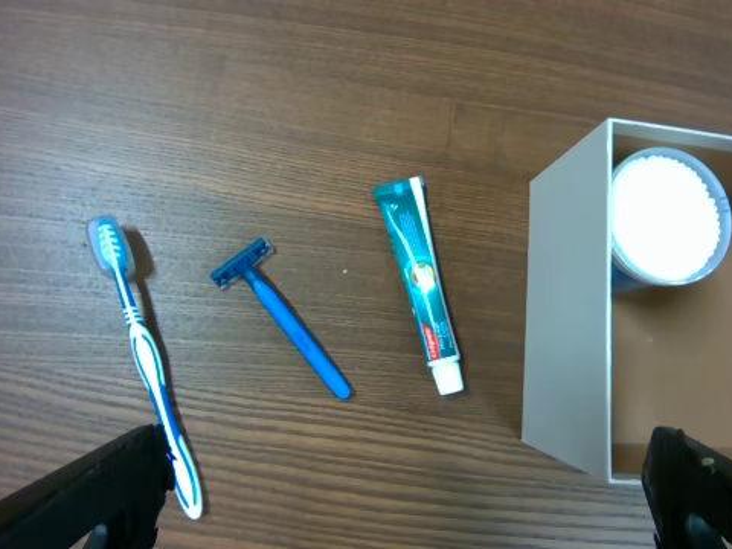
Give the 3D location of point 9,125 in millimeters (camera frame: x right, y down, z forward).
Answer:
(-223, -94, 330)

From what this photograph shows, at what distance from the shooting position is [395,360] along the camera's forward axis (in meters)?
0.325

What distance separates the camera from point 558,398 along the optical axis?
272mm

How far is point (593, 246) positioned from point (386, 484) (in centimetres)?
19.2

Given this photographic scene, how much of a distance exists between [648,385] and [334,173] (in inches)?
10.49

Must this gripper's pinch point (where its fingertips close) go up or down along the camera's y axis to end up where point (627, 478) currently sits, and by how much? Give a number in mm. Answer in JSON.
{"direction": "down", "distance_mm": 64}

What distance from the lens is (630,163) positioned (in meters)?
0.267

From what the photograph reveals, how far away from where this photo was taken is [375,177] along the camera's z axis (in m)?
0.343

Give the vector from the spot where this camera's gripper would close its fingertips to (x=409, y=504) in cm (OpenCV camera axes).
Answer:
(2.0, 11.2, 21.7)

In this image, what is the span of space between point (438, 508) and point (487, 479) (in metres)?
0.037

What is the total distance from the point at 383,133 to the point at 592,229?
162mm

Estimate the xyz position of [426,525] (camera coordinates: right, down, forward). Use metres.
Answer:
(0.038, 0.159, 0.310)

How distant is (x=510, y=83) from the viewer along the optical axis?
14.26 inches

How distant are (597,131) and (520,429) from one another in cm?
19.4

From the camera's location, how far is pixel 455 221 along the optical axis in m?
0.342

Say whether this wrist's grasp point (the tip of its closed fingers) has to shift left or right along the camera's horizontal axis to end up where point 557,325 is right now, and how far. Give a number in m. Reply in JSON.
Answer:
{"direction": "right", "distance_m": 0.106}

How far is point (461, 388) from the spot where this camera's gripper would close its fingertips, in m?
0.222

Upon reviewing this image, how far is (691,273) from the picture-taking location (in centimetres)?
26.3

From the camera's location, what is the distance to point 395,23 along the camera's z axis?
1.188 ft

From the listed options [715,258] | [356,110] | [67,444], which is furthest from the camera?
[356,110]

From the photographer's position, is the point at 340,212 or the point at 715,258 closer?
the point at 715,258

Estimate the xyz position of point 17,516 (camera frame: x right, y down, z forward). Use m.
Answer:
(-0.043, 0.030, 0.065)

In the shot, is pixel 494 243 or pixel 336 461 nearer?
pixel 336 461

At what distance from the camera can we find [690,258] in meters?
0.265

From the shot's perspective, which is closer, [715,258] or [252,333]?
[715,258]

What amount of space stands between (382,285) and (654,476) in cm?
25.0

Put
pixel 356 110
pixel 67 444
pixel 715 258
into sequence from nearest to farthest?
pixel 715 258 → pixel 67 444 → pixel 356 110
